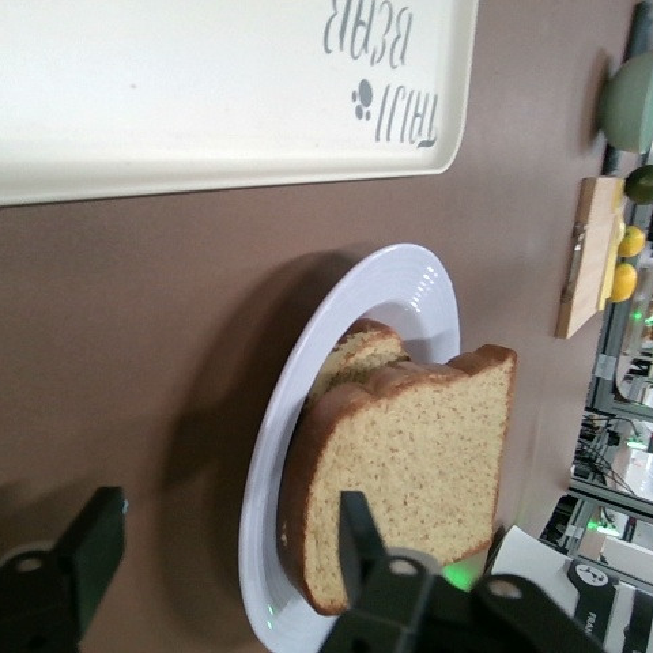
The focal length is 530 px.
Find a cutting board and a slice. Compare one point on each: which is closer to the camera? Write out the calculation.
Cutting board: pixel (596, 223), depth: about 78.1 cm
Slice: pixel (412, 436), depth: about 23.5 cm
Comparison: 23.5 < 78.1
Closer: slice
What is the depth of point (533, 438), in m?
0.81
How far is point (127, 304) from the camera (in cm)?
17.8
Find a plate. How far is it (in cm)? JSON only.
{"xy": [400, 286], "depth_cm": 27.0}
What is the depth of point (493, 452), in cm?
27.9
